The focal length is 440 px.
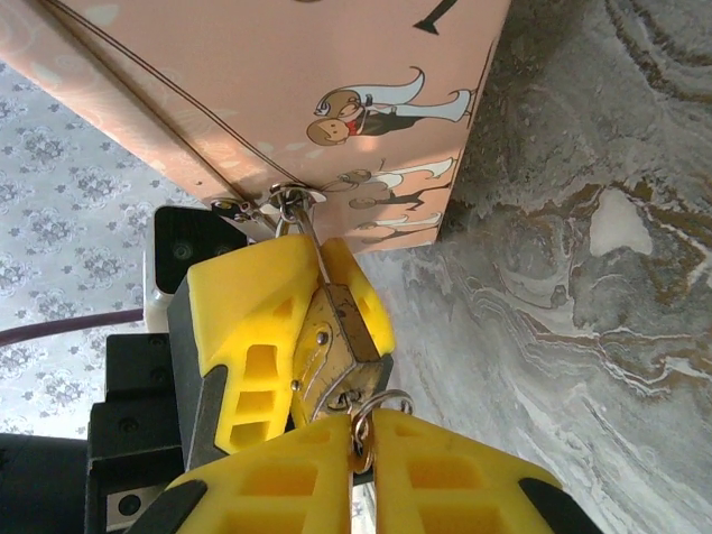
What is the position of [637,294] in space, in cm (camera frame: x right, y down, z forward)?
(7.0, 0.7, 10.7)

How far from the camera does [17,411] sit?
60.8cm

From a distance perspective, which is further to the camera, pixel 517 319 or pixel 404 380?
pixel 404 380

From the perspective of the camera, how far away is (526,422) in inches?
6.53

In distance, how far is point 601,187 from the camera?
0.116 metres

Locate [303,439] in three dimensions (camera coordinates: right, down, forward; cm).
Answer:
(-0.9, 3.1, 7.8)

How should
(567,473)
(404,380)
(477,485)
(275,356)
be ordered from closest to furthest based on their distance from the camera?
(477,485) → (275,356) → (567,473) → (404,380)

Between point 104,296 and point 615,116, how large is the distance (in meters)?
0.678

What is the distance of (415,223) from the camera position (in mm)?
194

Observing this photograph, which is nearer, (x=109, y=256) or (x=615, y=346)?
(x=615, y=346)

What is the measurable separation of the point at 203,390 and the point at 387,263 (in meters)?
0.286

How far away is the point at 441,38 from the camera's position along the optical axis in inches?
3.39

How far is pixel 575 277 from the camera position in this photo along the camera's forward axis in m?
0.130

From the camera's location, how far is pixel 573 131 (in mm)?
125

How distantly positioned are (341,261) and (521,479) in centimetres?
7.1

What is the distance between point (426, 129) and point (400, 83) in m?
0.024

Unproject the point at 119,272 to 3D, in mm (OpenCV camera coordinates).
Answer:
(-343, 7, 633)

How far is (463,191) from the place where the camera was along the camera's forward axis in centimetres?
20.7

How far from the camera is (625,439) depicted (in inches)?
4.53

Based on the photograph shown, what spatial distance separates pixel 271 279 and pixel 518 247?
0.097 metres

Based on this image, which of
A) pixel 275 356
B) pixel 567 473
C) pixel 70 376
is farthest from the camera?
pixel 70 376

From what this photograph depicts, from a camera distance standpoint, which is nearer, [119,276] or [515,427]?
[515,427]
